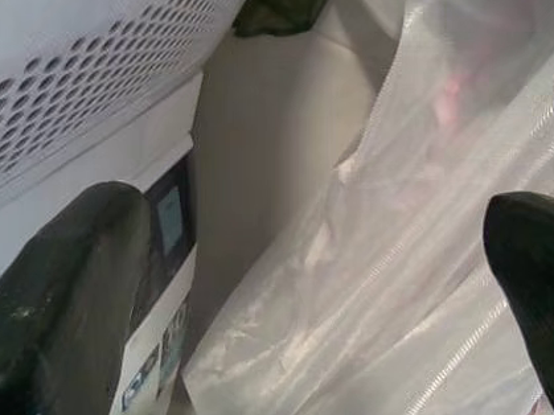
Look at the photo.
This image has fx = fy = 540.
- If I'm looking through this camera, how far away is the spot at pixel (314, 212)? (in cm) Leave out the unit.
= 40.2
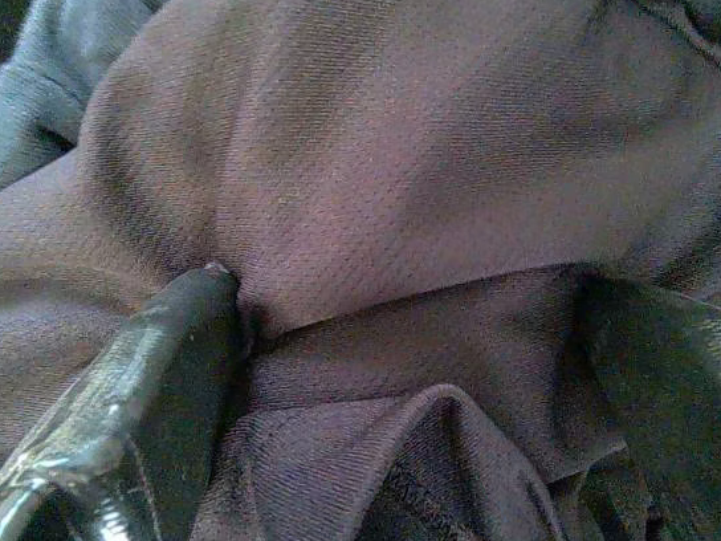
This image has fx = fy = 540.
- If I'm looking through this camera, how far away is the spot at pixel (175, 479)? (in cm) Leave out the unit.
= 6.9
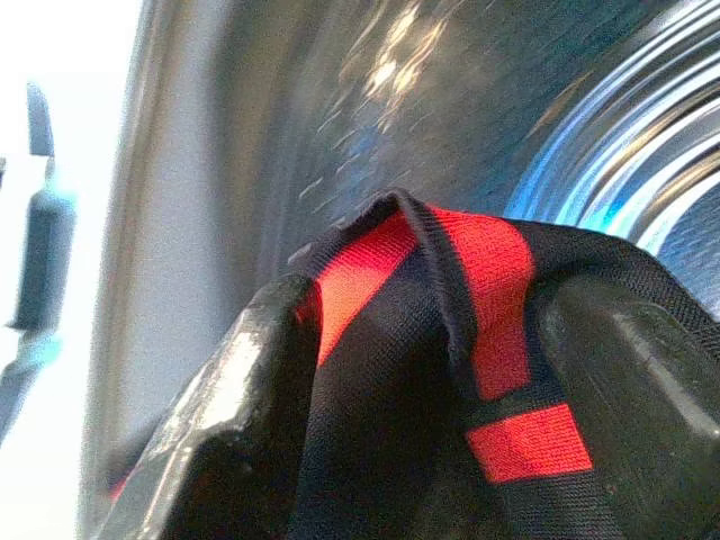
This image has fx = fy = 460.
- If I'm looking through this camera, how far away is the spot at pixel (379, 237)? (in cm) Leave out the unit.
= 9.8
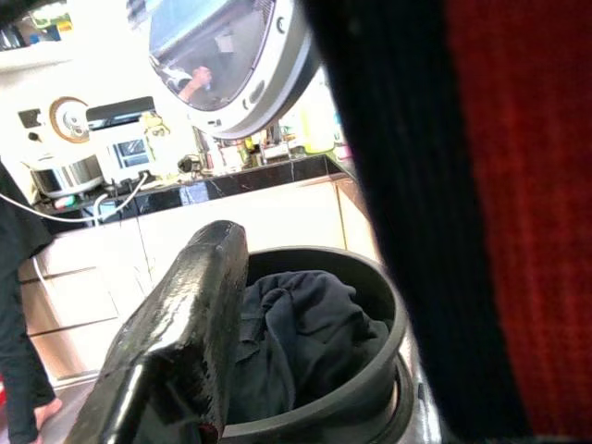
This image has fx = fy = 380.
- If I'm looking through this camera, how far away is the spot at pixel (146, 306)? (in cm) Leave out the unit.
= 6.4
